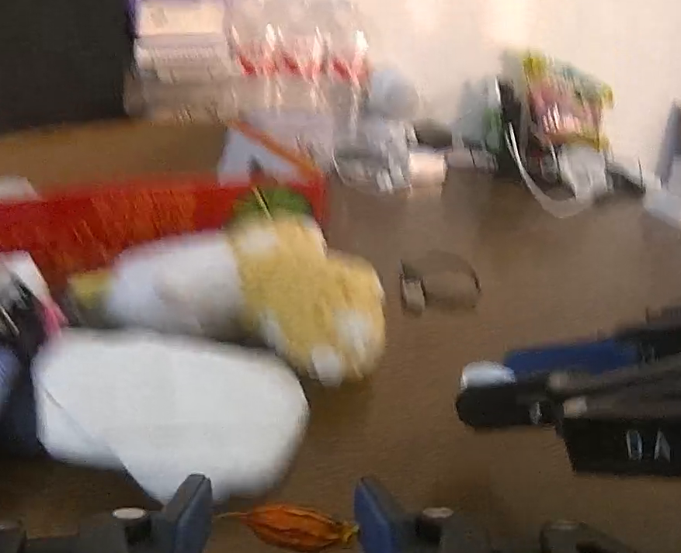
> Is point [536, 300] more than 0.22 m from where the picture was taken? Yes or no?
Yes
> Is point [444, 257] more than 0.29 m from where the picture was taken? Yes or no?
Yes
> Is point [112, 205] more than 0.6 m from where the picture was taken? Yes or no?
No
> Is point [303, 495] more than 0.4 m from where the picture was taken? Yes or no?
No
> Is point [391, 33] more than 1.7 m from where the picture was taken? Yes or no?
No
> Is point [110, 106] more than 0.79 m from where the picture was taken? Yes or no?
No
